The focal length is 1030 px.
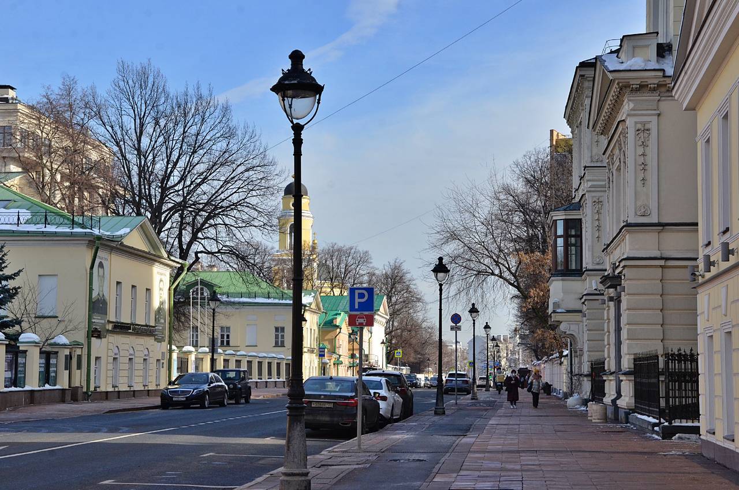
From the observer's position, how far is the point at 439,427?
28.1m

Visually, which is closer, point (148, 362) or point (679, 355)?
point (679, 355)

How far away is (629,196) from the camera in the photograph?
25172 millimetres

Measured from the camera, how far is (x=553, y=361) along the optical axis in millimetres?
69188

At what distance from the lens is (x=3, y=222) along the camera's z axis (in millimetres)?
45844

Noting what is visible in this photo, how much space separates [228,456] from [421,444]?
499cm

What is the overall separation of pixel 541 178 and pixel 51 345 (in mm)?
27466

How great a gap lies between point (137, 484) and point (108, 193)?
41653mm

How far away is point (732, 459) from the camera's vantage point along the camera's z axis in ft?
47.1

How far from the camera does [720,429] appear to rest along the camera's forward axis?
15.2 m

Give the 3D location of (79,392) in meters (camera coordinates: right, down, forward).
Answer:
(-12.07, 6.15, 43.09)

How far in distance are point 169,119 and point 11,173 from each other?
594 inches

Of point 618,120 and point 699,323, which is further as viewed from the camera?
point 618,120

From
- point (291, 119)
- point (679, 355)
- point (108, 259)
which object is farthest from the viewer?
point (108, 259)

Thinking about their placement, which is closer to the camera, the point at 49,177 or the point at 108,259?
the point at 108,259

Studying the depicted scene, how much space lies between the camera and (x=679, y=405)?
21.2 metres

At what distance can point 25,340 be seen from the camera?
37625 millimetres

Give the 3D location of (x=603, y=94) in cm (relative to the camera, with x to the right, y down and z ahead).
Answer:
(637, -409, 2811)

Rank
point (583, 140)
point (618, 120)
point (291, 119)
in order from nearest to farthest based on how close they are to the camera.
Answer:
1. point (291, 119)
2. point (618, 120)
3. point (583, 140)

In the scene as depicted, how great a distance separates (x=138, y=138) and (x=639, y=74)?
33.7 m

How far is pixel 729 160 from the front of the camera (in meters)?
14.7

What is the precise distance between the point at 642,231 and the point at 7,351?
72.6ft

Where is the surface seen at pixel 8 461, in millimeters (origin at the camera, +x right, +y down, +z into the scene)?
(-5499, 3301, 15734)
